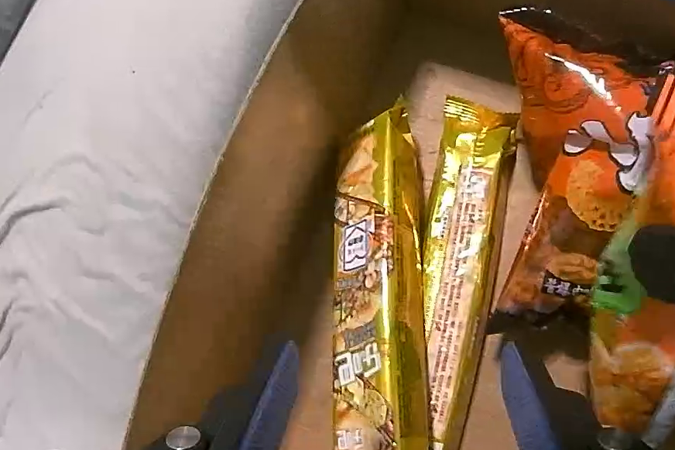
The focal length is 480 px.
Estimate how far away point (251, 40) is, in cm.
64.5
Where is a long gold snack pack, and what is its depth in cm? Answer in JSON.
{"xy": [380, 332], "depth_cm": 19.4}
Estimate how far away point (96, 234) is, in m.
0.58
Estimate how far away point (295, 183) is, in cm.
22.5
